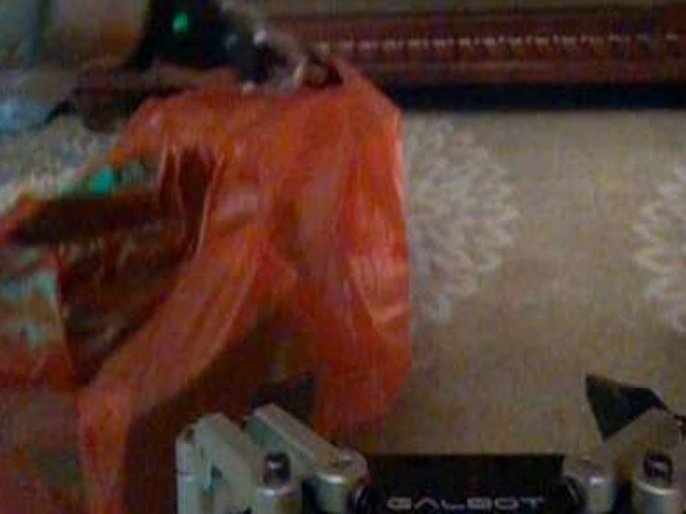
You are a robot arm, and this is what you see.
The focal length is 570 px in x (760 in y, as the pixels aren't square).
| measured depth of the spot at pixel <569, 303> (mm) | 663 |
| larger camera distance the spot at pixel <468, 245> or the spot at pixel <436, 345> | spot at pixel <468, 245> |
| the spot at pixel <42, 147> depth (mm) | 1132 |
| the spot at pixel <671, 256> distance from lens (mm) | 682 |
